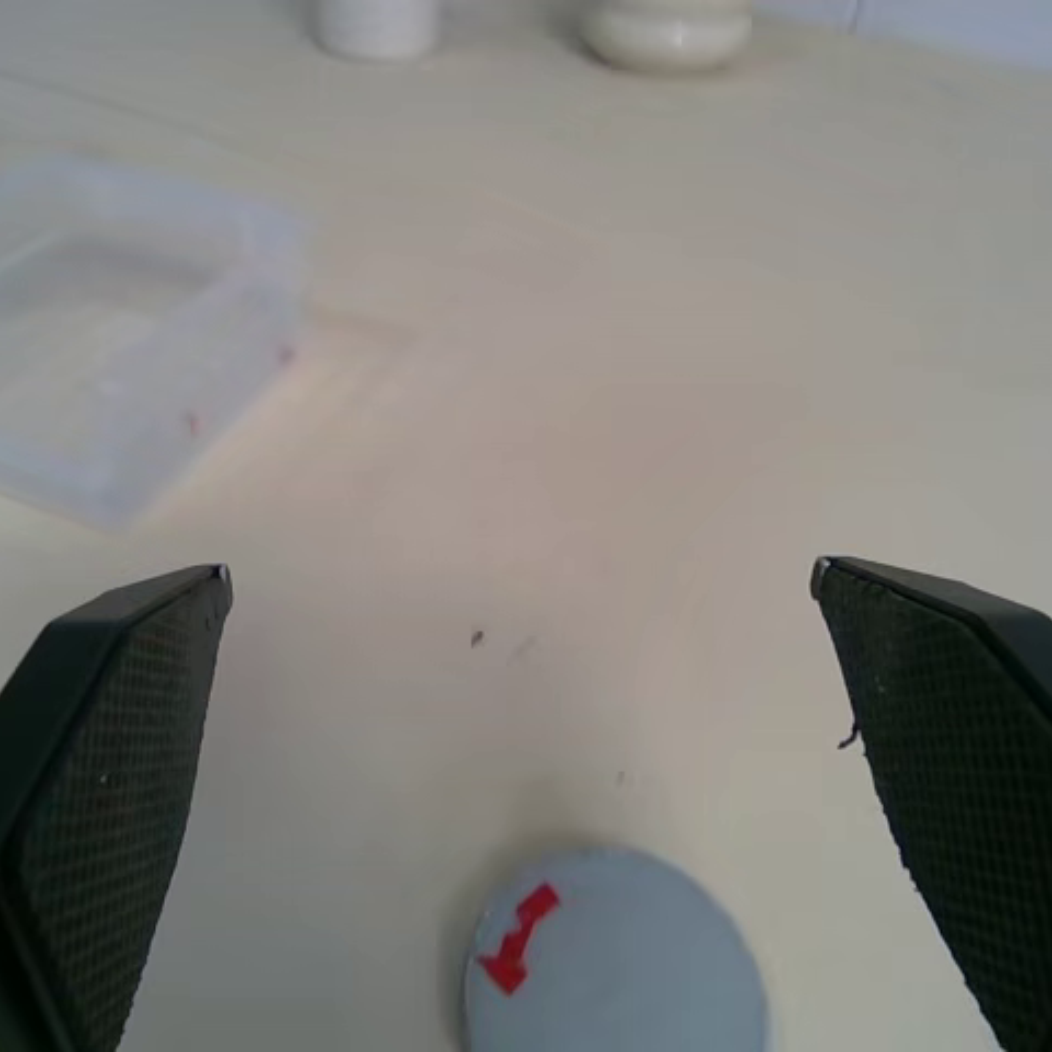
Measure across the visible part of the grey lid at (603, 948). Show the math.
Actual size ≈ 4.4 cm
Edge pixels: (467, 948), (748, 948)
Size in pixels = 748 - 467 = 281 px
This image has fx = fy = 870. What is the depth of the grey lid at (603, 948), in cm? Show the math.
Distance from the camera = focal length * actual size / size in pixels = 870 * 4.4 / 281 = 13.6 cm
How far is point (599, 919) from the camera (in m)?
0.141
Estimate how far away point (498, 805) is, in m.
0.160
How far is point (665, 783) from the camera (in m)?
0.162
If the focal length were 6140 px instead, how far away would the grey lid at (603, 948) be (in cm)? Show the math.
Distance from the camera = focal length * actual size / size in pixels = 6140 * 4.4 / 281 = 96.1 cm
